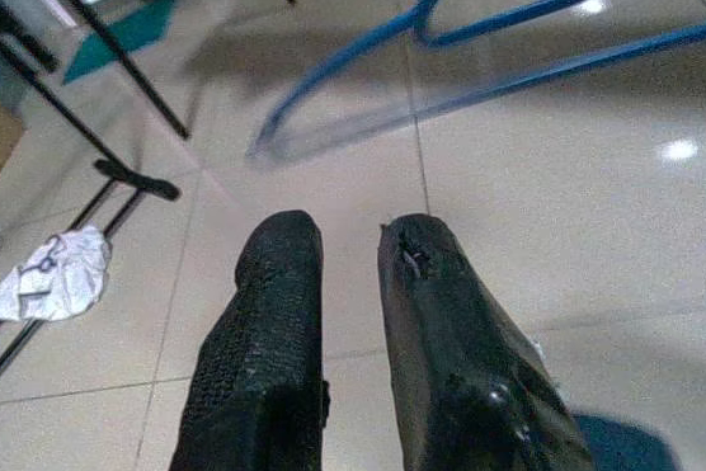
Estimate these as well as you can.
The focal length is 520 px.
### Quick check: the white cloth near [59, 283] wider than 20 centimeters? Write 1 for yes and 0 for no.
1

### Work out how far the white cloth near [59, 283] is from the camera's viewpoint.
112.3 centimeters

